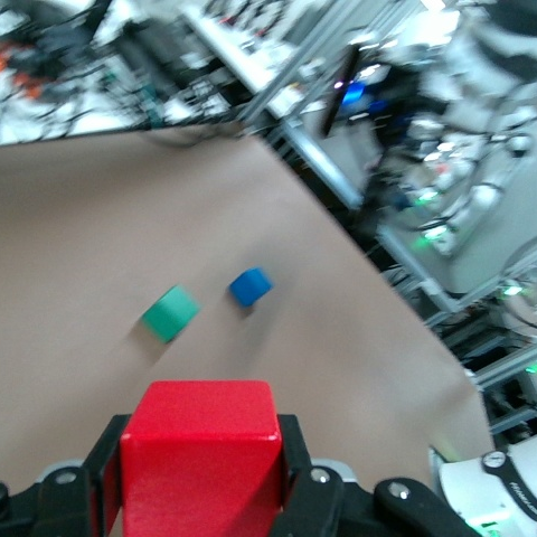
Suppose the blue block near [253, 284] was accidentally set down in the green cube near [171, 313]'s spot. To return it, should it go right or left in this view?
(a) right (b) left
a
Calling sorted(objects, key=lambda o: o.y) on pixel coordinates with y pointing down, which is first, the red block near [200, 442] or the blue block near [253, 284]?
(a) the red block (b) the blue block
b
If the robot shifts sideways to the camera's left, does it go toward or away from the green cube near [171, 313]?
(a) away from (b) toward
b
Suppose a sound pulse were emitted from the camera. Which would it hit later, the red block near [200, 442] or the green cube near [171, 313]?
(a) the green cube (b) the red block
a
